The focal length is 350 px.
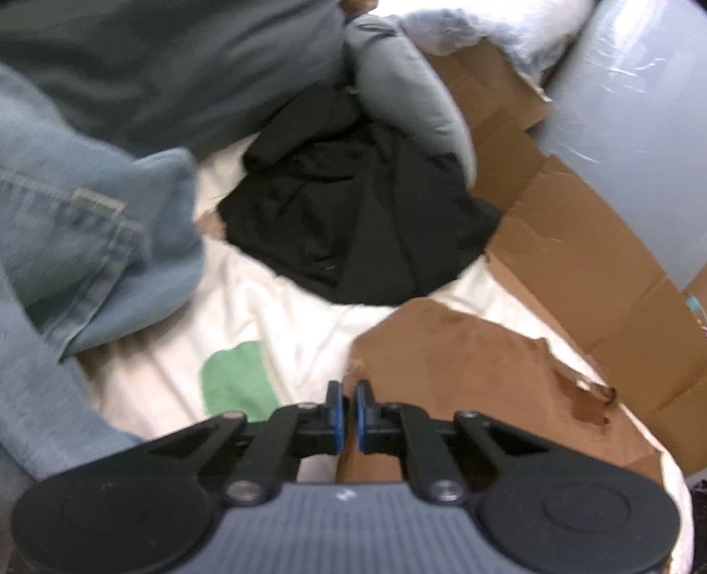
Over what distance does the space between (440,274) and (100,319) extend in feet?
0.911

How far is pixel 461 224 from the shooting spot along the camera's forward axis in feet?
1.087

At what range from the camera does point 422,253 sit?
311 mm

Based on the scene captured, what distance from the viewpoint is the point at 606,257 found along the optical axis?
47.0 cm

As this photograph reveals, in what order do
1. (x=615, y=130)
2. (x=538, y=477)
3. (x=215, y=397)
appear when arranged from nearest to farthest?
(x=538, y=477) < (x=215, y=397) < (x=615, y=130)

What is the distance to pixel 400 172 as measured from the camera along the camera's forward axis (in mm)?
322

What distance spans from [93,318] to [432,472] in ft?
0.560

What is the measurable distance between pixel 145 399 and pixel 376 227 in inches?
8.85

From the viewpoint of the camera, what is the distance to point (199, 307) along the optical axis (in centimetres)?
21.4

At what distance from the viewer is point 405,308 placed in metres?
0.286

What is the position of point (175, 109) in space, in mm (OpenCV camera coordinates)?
(-156, -158, 243)

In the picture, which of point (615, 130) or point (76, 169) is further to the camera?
point (615, 130)

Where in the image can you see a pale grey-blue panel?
[640,121]

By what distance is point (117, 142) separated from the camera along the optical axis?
226mm

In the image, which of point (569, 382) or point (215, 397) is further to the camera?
point (569, 382)

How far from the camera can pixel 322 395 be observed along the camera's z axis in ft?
0.681

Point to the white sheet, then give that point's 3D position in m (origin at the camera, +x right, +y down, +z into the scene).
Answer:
[302,316], at (-0.037, 0.021, 0.245)

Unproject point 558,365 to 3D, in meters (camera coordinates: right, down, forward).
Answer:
(0.274, 0.102, 0.390)

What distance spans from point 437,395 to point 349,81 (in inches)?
14.27
